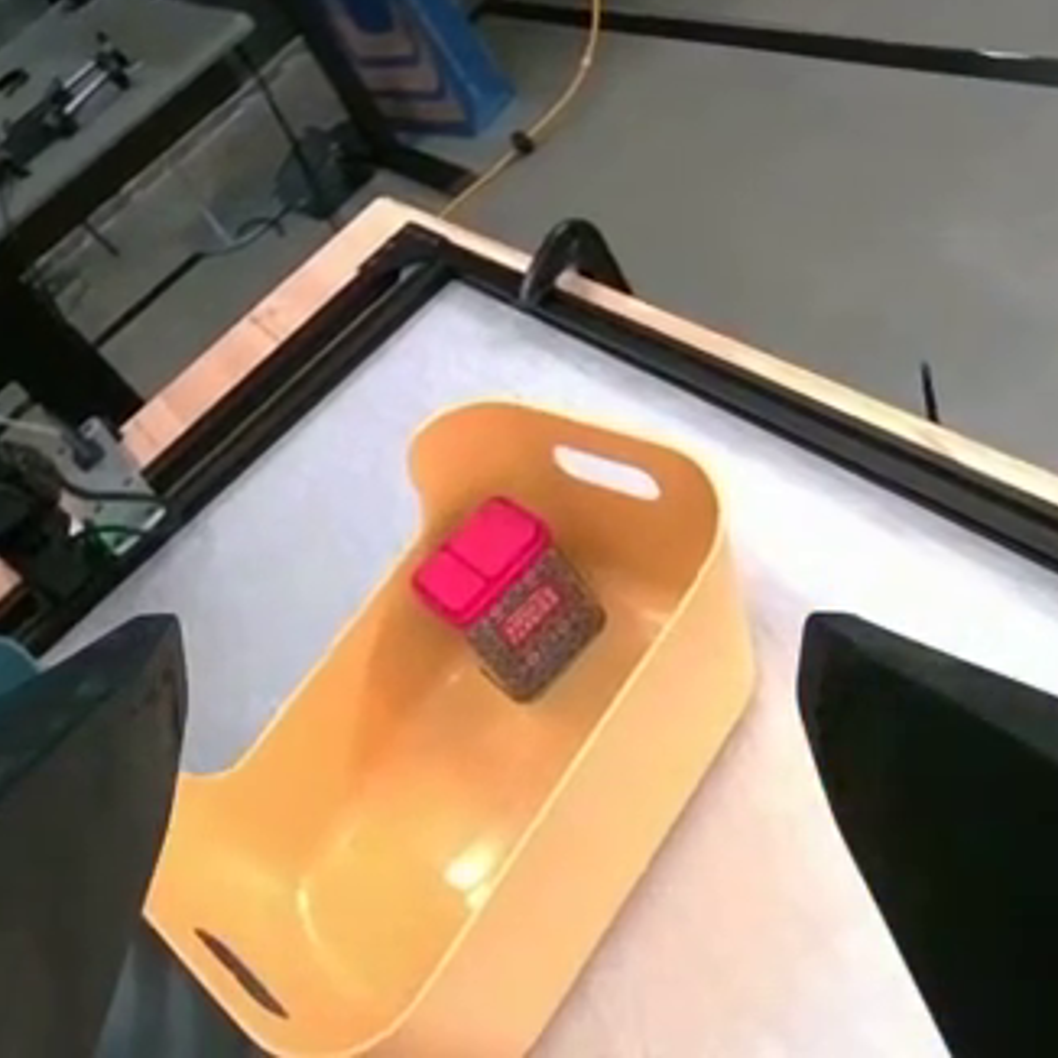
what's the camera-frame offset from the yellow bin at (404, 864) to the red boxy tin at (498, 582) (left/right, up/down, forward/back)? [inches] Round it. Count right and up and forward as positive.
(+2, +6, -1)
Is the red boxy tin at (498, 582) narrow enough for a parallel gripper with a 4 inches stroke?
Yes.
